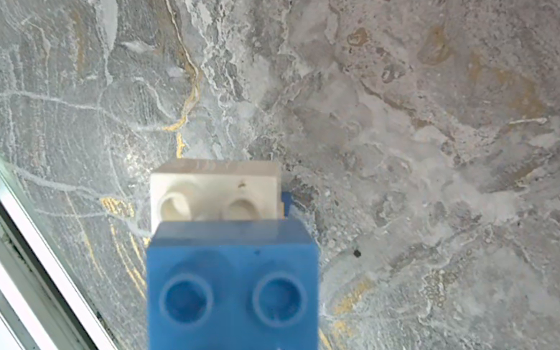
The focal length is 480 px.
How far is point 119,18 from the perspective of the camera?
0.224m

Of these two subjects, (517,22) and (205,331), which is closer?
(205,331)

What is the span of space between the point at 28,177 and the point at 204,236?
193 millimetres

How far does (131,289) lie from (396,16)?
18.1 centimetres

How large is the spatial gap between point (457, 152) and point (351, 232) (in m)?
0.059

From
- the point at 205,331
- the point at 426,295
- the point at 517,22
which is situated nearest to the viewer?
the point at 205,331

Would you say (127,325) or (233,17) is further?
(127,325)

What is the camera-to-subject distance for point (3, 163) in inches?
9.54

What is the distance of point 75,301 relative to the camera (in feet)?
0.845

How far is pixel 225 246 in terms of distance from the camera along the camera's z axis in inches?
3.39

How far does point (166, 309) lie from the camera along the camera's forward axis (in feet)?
0.275

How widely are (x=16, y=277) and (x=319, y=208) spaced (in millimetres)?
167

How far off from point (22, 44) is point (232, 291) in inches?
8.04

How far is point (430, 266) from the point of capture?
23.8 centimetres

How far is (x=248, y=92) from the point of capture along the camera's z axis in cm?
22.7

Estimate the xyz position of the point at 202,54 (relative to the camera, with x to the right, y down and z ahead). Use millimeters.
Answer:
(-38, -54, 225)

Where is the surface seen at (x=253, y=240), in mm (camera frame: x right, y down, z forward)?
(-6, 11, 90)

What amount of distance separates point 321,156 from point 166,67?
0.084 meters

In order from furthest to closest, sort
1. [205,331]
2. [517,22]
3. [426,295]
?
[426,295], [517,22], [205,331]

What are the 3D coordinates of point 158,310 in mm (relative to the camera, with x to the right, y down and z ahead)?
(-22, 22, 85)

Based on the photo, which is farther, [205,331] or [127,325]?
[127,325]

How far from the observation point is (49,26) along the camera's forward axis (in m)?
0.226

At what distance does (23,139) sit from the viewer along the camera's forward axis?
0.239m
